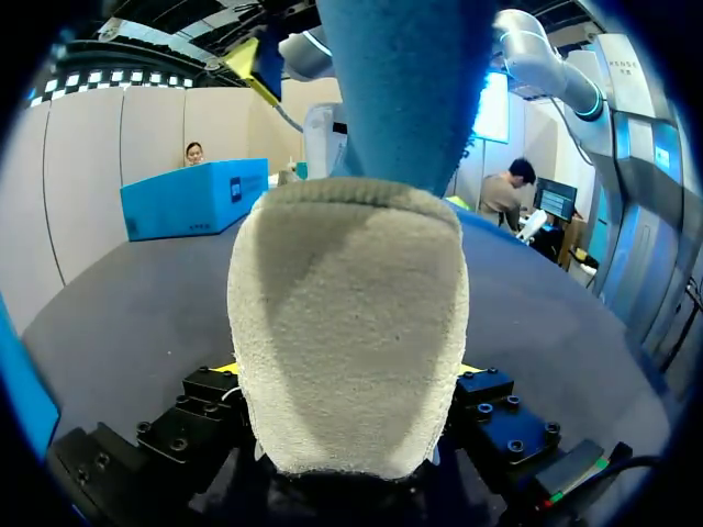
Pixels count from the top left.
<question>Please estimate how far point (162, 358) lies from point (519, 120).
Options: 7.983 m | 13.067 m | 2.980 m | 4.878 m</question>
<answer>2.980 m</answer>
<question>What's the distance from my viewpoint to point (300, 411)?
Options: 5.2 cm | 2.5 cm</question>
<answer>5.2 cm</answer>
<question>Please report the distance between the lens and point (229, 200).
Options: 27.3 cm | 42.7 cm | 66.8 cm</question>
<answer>42.7 cm</answer>
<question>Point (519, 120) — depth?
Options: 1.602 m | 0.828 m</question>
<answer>1.602 m</answer>
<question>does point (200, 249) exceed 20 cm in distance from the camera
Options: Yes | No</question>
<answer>Yes</answer>
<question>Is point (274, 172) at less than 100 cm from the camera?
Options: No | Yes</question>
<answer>No</answer>
